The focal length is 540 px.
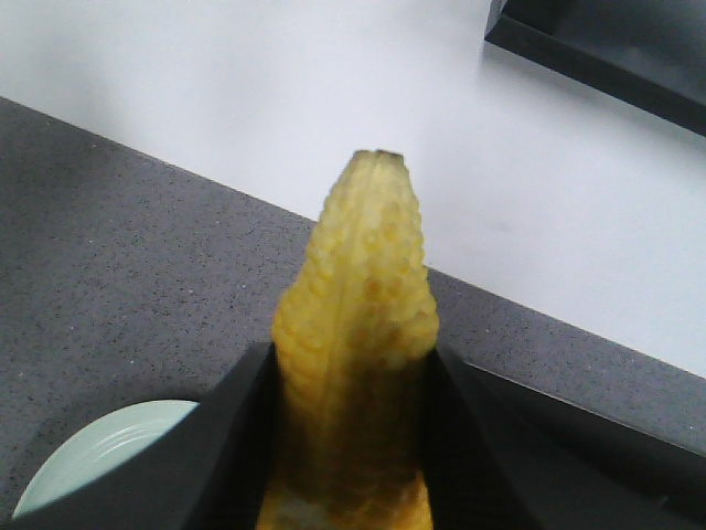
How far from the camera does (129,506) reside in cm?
6.1

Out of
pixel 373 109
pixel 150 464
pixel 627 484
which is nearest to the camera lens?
pixel 150 464

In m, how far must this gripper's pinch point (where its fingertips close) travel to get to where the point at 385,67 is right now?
0.36

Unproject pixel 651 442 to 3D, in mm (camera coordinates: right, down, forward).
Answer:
(304, 202, 563)

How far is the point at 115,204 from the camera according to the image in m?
0.55

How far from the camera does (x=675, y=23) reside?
0.30 m

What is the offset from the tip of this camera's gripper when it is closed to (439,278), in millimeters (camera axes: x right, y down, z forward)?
(96, 8, 488)

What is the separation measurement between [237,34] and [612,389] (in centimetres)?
51.6

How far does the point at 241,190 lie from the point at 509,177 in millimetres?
283

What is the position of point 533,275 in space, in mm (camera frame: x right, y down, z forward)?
(190, 32, 581)

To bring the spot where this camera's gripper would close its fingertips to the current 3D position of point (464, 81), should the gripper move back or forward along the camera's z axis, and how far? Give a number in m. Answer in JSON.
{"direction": "forward", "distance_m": 0.312}

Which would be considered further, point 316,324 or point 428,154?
point 428,154

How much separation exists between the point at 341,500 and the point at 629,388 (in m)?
0.59

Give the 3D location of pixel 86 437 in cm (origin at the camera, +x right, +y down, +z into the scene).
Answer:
(-19.6, 14.2, 40.4)

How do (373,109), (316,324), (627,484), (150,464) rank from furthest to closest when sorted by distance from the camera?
(627,484) > (373,109) > (316,324) > (150,464)

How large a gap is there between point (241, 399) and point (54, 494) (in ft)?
1.25

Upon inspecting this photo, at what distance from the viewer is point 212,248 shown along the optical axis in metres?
0.55

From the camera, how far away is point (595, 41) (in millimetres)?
318

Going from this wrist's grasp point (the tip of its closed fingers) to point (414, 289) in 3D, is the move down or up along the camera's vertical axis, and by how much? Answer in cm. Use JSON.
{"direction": "up", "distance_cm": 2.1}

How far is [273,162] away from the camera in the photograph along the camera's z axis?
0.56 meters

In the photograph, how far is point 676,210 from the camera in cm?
47.3

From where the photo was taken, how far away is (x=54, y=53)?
519mm

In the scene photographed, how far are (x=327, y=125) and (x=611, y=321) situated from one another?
380 millimetres

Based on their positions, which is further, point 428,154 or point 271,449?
point 428,154

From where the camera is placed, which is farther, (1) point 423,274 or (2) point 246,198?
(2) point 246,198

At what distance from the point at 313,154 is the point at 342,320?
1.462 ft

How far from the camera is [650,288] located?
1.812 ft
